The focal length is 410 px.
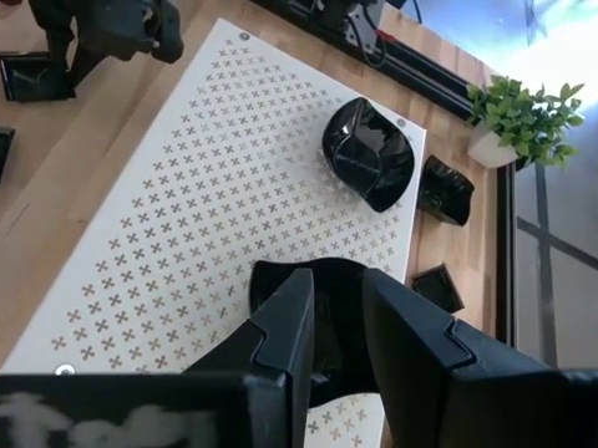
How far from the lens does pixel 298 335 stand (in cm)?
7.0

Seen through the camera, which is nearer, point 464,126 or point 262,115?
point 262,115

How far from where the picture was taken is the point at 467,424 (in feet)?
0.177

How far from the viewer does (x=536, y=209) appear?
6.897 feet

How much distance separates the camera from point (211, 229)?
28.6 centimetres

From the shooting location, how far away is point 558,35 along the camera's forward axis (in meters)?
3.119

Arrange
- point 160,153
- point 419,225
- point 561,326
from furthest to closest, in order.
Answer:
point 561,326, point 419,225, point 160,153

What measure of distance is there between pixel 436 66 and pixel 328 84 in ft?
1.345

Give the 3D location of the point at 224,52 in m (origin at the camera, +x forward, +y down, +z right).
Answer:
(0.352, -0.149, -0.064)

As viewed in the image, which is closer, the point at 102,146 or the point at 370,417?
the point at 370,417

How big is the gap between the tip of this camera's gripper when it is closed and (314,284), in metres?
0.161

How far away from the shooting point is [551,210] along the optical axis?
7.056 ft

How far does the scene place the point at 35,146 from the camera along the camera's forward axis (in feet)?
1.353

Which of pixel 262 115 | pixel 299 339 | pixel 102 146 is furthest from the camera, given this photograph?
pixel 102 146

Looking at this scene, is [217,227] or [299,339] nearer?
[299,339]

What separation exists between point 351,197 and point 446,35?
2.554 m

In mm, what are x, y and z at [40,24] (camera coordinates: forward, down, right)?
(370, -182, -235)

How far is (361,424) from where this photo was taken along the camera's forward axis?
0.892ft

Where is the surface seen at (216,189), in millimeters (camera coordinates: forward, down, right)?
(299, -25, -61)

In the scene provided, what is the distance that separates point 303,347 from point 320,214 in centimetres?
25.0

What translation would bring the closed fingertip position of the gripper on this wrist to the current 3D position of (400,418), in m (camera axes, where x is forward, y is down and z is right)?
(-0.029, 0.021, 0.007)

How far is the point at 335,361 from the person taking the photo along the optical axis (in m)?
0.259

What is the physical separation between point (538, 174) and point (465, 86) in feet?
6.096

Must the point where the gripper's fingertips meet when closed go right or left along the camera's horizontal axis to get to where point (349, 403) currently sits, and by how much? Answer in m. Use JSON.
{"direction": "right", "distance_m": 0.021}

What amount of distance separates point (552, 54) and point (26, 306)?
3.599 meters

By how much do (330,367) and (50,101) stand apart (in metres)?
0.405

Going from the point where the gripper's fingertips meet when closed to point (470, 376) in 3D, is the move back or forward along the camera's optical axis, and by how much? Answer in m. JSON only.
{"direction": "back", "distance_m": 0.054}
